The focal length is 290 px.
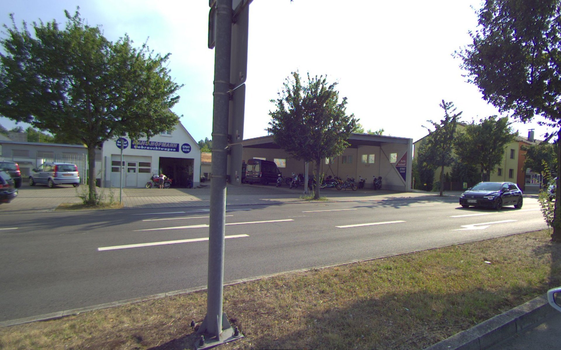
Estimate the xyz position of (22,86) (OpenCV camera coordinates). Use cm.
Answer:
(-989, -331, 1095)

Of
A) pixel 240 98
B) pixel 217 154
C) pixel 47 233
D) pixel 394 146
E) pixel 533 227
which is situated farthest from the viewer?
pixel 394 146

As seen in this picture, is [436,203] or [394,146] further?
[394,146]

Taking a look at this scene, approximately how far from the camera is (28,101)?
422 inches

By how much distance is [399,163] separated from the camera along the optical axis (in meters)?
29.9

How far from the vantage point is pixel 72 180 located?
60.0 ft

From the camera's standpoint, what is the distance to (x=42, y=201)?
1265 centimetres

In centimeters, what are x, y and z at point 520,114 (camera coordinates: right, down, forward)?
(580, -148, 701)

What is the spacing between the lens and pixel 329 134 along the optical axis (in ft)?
59.5

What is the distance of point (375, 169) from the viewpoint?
33041 mm

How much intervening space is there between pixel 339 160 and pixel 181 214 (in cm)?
3116

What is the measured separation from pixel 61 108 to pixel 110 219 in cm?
547

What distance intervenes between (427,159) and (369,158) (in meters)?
9.41

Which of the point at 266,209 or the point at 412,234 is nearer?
the point at 412,234

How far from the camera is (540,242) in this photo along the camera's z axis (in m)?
6.15

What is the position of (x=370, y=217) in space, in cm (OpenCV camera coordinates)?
(327, 144, 1077)

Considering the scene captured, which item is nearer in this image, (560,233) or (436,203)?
(560,233)

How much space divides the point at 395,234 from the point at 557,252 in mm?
3046

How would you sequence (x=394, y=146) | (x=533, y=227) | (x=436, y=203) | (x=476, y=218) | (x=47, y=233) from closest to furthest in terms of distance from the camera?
(x=47, y=233) < (x=533, y=227) < (x=476, y=218) < (x=436, y=203) < (x=394, y=146)

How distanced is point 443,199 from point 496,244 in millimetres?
15549

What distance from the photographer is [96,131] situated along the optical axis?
39.3 ft

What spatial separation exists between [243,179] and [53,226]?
1045 inches

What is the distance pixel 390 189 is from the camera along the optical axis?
28403mm
